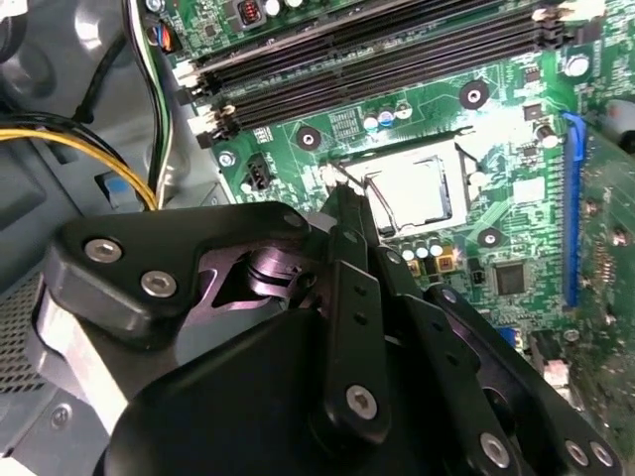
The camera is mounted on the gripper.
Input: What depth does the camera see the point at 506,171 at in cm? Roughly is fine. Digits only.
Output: 18
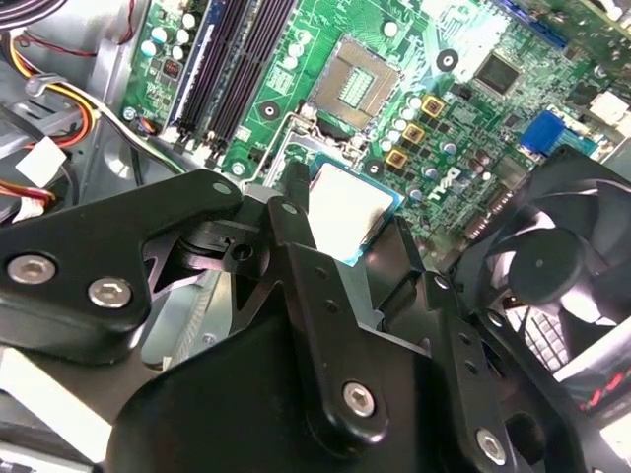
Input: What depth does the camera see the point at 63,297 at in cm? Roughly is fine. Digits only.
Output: 6
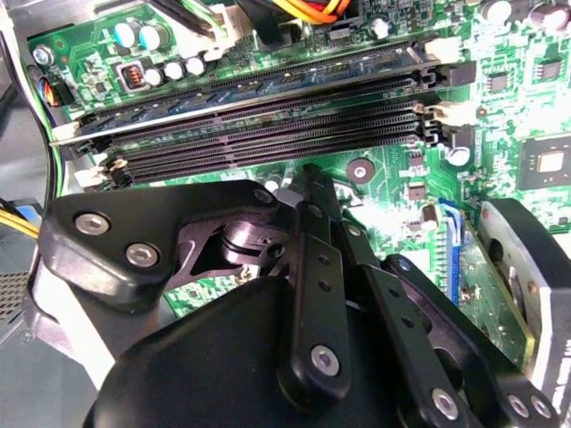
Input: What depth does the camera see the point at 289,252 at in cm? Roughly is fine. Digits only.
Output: 10
